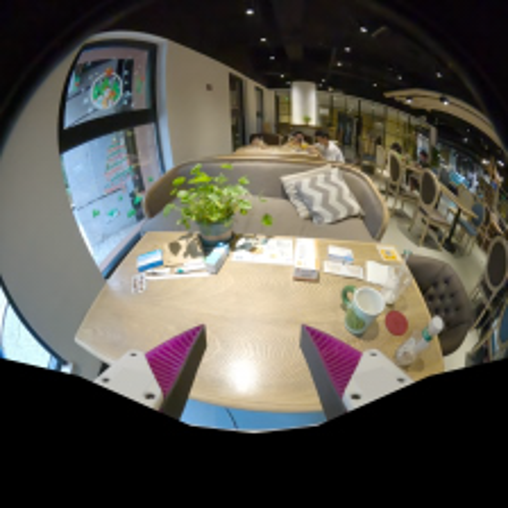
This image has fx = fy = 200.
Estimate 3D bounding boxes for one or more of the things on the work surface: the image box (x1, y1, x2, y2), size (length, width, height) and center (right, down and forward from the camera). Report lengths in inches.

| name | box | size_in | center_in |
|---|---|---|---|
| white and green mug | [342, 286, 386, 336] | [4.2, 4.0, 3.7] | [10.7, 5.6, 17.5] |

